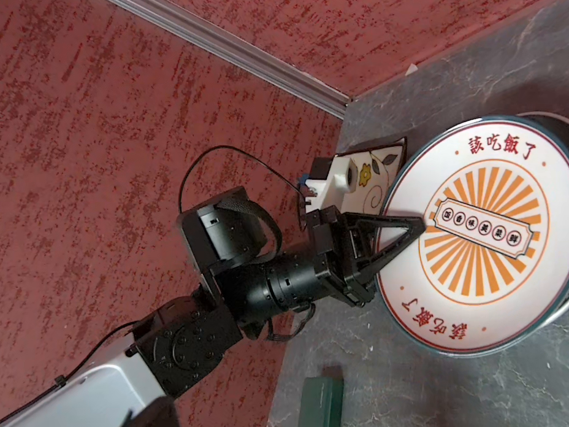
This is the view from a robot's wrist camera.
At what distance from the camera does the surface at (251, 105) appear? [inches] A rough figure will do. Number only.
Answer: 32
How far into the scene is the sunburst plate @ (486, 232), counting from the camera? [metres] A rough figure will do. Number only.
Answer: 0.36
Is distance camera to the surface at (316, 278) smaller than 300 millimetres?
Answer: Nope.
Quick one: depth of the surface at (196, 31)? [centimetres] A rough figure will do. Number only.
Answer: 75
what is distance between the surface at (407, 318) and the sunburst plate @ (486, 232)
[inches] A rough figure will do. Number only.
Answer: 4
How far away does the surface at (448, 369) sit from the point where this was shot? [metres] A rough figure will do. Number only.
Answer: 0.40
